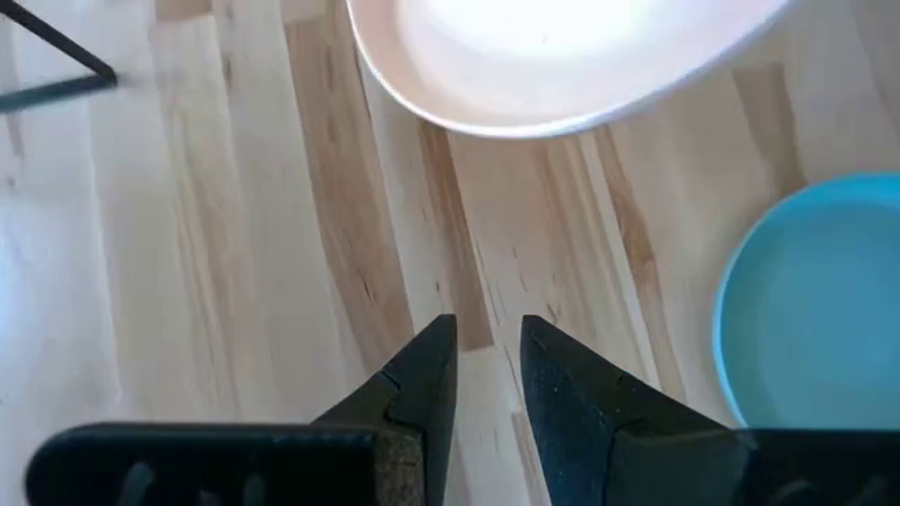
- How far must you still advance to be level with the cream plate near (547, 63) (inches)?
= 2.6
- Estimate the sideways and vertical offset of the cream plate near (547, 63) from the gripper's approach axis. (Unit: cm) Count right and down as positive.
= [+2.1, -6.4]
